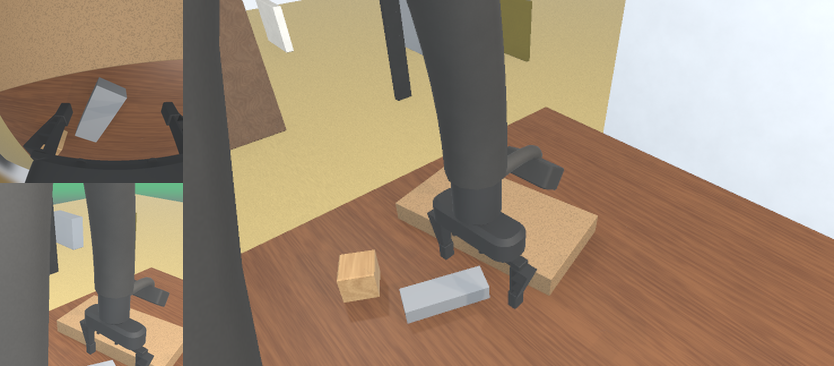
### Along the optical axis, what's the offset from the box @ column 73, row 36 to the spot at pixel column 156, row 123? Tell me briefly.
Just about 0.066 m.

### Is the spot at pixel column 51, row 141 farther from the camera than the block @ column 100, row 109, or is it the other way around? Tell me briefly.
The block @ column 100, row 109 is further.

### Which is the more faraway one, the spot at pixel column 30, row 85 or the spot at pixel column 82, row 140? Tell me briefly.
It would be the spot at pixel column 82, row 140.

